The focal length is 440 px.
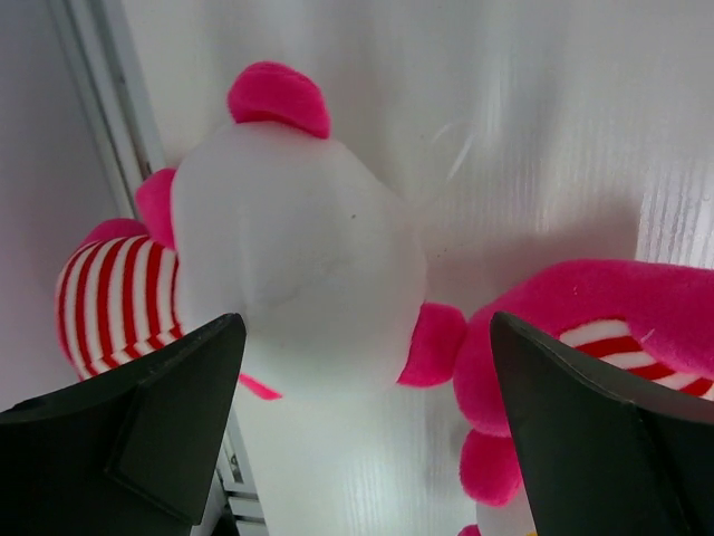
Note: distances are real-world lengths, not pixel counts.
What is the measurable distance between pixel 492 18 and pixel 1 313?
27.0 cm

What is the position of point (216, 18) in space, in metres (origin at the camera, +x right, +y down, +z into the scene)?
(-0.065, -0.111, 0.192)

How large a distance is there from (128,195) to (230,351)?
17.4 cm

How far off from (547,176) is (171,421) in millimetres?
174

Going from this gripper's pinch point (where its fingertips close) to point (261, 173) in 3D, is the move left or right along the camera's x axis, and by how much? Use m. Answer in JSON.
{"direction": "left", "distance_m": 0.034}

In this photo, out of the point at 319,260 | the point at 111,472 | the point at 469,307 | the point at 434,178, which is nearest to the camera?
the point at 111,472

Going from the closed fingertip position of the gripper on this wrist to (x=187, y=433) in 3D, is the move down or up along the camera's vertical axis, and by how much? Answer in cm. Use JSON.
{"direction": "down", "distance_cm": 2.0}

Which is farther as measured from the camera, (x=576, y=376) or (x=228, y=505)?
(x=228, y=505)

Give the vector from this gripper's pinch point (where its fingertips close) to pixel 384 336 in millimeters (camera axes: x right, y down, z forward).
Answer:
(7, 6, 10)

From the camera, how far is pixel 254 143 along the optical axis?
0.15 m

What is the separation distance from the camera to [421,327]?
17.4cm

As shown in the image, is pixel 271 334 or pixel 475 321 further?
pixel 475 321

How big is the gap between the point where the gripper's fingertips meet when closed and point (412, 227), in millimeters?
43

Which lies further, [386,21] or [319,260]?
[386,21]

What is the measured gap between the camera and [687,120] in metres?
0.17

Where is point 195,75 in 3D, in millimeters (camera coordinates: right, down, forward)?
(-79, -91, 204)

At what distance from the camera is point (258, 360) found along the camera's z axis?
0.514 feet

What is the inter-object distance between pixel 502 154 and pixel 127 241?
17.3cm

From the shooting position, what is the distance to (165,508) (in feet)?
0.30

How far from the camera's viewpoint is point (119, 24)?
206 millimetres

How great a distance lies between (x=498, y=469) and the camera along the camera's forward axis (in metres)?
0.18

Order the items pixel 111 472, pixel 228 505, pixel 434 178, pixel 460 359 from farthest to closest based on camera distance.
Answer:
pixel 228 505
pixel 434 178
pixel 460 359
pixel 111 472

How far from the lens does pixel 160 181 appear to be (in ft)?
0.65

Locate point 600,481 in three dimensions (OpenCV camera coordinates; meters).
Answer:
(0.043, 0.038, 0.078)

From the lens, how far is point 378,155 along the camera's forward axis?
0.20 m

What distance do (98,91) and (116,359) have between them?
0.486 ft

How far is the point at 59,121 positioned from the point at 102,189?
42 millimetres
